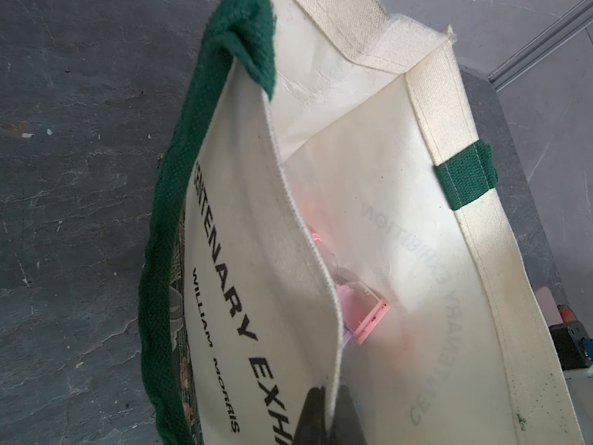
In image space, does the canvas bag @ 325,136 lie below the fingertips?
Nope.

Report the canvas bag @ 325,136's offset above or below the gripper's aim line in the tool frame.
4.7 centimetres up.

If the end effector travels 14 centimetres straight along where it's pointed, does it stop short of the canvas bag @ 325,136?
Yep.

